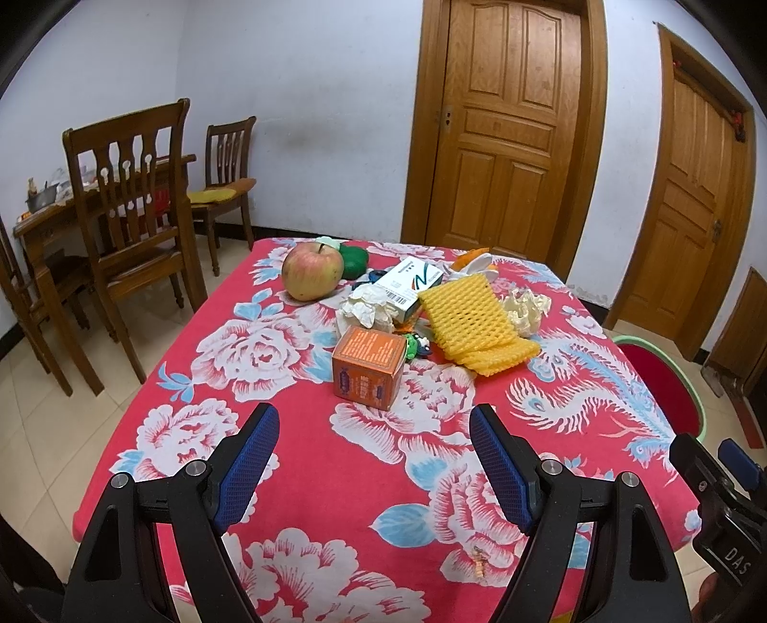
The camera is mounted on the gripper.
> Work out the camera-relative left/right, up/down and forward/back move that takes the white carton at (411,275) to the spot where the apple at (312,267) is. Measure in inches. Count left and up and forward as positive.
[+4.3, +0.3, -0.4]
> Is the width of the small orange box at (368,360) too great for fingers that open to 1 in?
yes
> Would getting the small orange box at (368,360) to the apple at (312,267) involve moving it closer to the camera or farther from the camera?
farther
> Is the apple at (312,267) narrow enough for gripper fingers that max out at 2 in?
no
